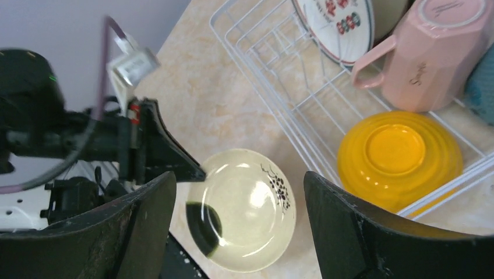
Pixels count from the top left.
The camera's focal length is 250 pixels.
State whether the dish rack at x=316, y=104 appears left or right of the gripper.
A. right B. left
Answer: A.
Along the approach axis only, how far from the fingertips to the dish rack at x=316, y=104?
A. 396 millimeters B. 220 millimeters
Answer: B.
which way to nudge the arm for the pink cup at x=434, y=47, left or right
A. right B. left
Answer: A.
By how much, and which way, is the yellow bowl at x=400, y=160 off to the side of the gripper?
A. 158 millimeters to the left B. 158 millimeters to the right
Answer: B.
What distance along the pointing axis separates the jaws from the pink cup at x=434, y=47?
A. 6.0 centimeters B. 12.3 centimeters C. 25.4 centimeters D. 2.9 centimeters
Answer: B.
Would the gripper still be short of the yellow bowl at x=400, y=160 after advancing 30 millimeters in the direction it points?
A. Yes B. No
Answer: A.
